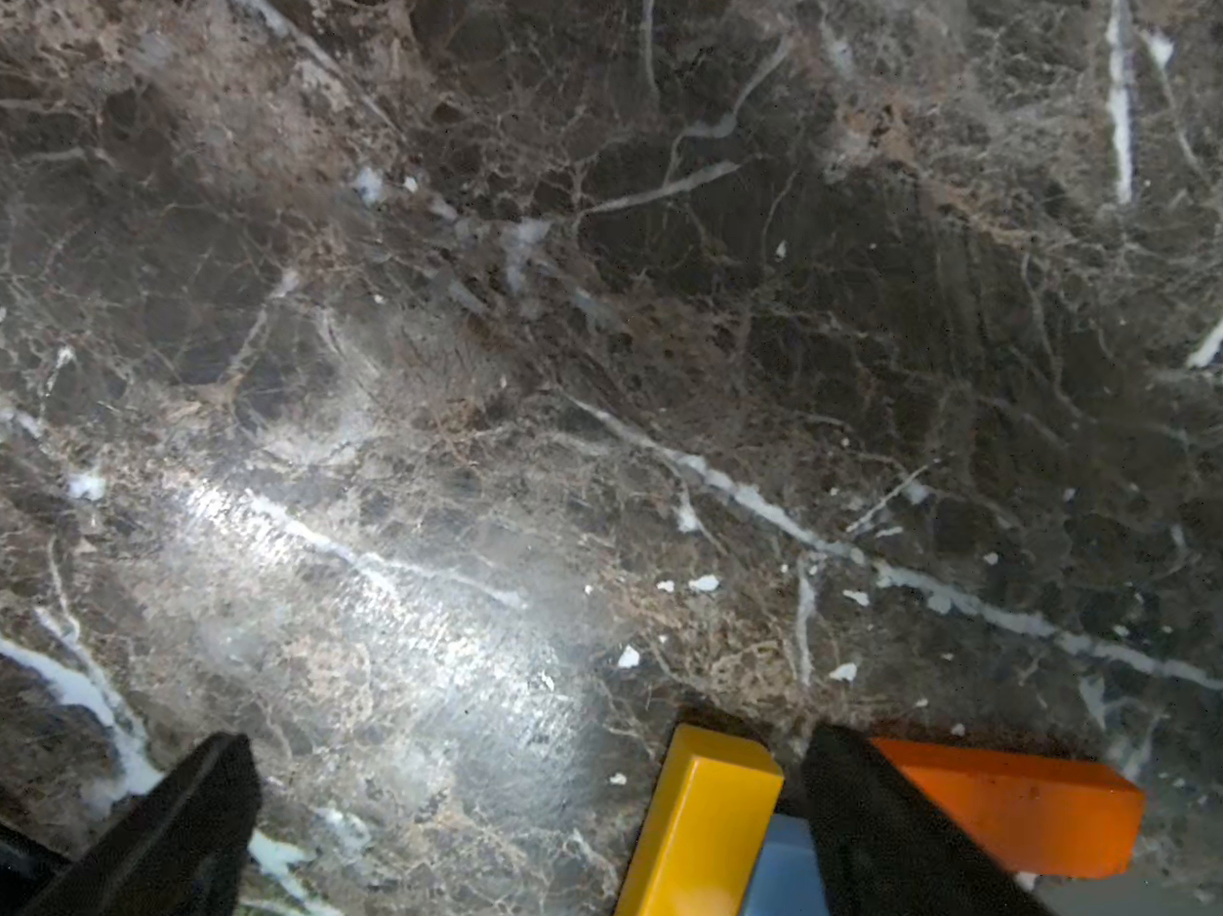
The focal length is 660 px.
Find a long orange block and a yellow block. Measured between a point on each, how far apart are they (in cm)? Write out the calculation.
Long orange block: at (1053, 814), depth ≈ 19.9 cm
Yellow block: at (721, 781), depth ≈ 18.5 cm
Gap in the image plane ≈ 10.7 cm
Depth gap = 19.9 − 18.5 = 1.4 cm
Total distance = √(gap in the image plane² + depth gap²) = √(10.7² + 1.4²) = 10.8 cm
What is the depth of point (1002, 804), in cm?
19.7
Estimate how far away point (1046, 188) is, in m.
0.193
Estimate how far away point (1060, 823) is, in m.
0.200
